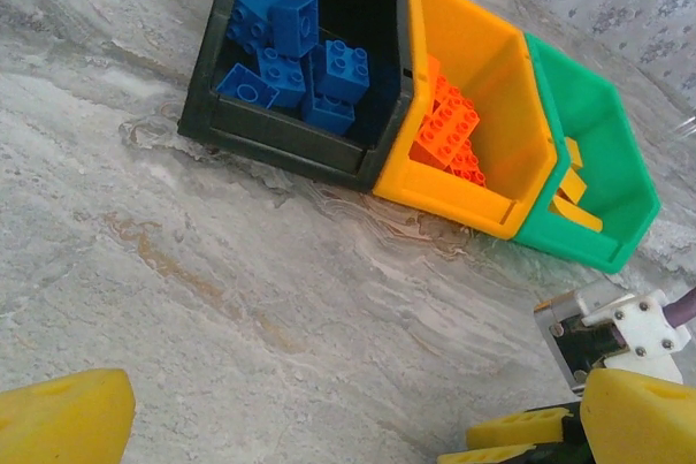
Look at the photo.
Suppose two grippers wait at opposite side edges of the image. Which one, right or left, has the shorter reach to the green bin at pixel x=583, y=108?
Right.
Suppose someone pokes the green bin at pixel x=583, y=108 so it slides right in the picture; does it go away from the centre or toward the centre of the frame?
Away from the centre.
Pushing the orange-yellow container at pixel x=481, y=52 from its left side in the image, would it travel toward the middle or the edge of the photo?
The edge.
